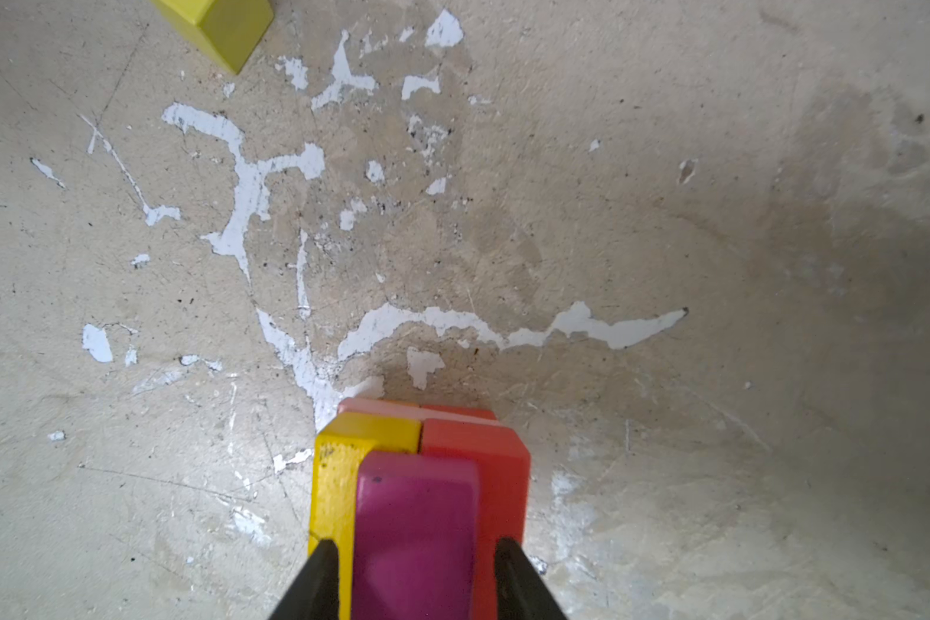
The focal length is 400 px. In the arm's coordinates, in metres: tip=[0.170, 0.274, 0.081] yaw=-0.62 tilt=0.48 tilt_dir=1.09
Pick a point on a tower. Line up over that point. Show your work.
Tower: pixel (467, 451)
Where the gripper would land: (409, 565)
Error right in the image: about 0.015 m
Error up in the image: about 0.023 m
Image right, in the arm's axes = (cos(yaw), sin(yaw)) = (cos(-0.62), sin(-0.62)) = (0.814, -0.581)
Image up, in the arm's axes = (-sin(yaw), cos(yaw)) = (0.581, 0.814)
Move = error right * image right + error up * image up = 0.015 * (0.814, -0.581) + 0.023 * (0.581, 0.814) = (0.026, 0.010) m
Goal = tip + move = (0.170, 0.274) + (0.026, 0.010) = (0.196, 0.284) m
Length of the move = sqrt(0.026^2 + 0.010^2) = 0.028 m
Lined up already (within 0.02 m)? 0.028 >= 0.02, so no
